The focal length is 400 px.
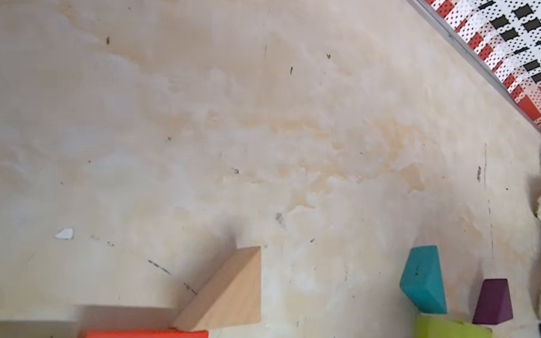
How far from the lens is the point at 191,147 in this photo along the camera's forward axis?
265 millimetres

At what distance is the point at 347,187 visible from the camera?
334 millimetres

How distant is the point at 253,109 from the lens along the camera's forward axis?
0.296 meters

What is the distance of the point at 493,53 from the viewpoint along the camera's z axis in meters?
0.575

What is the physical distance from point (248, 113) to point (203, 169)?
52 millimetres

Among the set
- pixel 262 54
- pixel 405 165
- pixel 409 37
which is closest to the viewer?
pixel 262 54

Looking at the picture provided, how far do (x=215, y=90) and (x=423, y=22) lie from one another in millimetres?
303

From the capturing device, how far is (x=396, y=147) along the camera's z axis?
0.382m

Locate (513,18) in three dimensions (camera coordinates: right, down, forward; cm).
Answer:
(34.1, -19.9, 51.2)

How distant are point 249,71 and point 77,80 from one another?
10.9 centimetres

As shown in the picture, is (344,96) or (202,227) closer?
(202,227)

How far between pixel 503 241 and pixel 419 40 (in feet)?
0.874

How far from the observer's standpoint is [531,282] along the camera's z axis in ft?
1.661

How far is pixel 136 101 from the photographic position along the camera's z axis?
9.91 inches

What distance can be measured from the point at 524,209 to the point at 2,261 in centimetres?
59.0

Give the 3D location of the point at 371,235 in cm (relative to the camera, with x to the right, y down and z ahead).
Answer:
(9.0, 5.4, 34.0)

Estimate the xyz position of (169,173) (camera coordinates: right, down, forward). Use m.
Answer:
(-0.057, 0.003, 0.254)

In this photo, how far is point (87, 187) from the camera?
0.752 ft

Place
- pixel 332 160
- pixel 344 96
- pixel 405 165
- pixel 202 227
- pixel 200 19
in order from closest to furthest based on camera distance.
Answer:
pixel 202 227 → pixel 200 19 → pixel 332 160 → pixel 344 96 → pixel 405 165

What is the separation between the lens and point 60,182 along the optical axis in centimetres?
22.3

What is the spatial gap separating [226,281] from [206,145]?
0.272 ft

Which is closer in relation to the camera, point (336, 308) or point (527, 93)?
point (336, 308)

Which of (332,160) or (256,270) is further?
(332,160)
